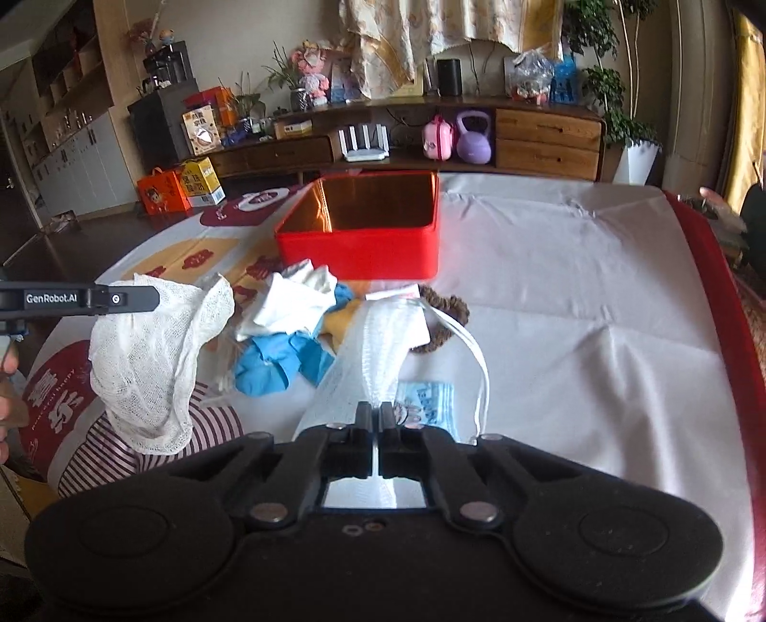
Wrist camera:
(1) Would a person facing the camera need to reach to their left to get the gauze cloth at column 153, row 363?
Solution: no
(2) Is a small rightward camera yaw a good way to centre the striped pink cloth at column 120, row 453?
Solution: no
